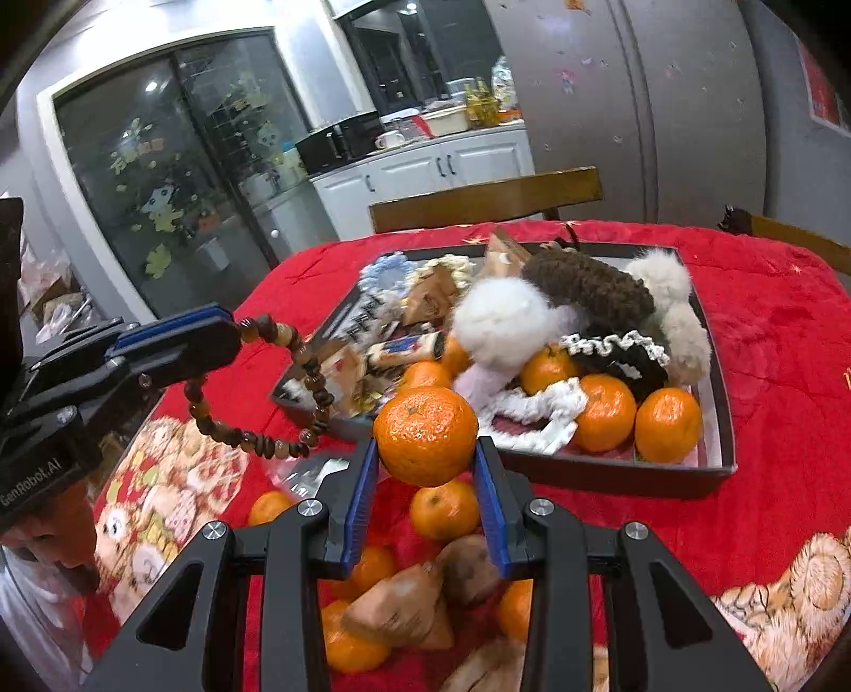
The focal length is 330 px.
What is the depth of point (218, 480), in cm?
24.3
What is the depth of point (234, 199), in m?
1.416
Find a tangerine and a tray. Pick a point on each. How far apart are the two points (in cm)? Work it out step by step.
Tangerine: at (426, 428), depth ≈ 11.0 cm
Tray: at (616, 474), depth ≈ 13.2 cm
Offset across the image ≈ 9.7 cm
Depth offset = 13.2 − 11.0 = 2.2 cm
Straight-line distance = √(offset across the image² + depth offset²) = √(9.7² + 2.2²) = 9.9 cm
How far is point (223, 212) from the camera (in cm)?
138.2
